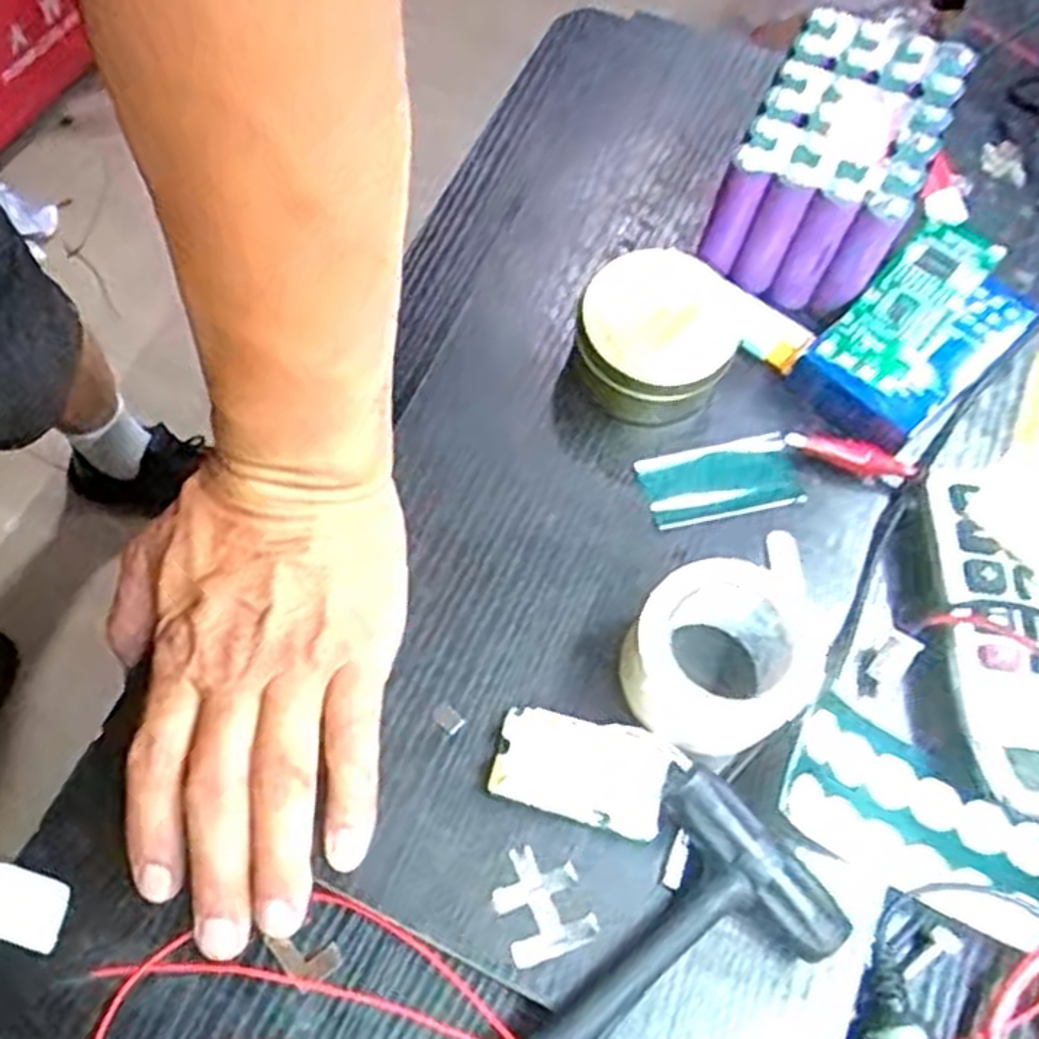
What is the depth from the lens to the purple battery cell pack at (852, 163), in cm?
44.2
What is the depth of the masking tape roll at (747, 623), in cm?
36.6
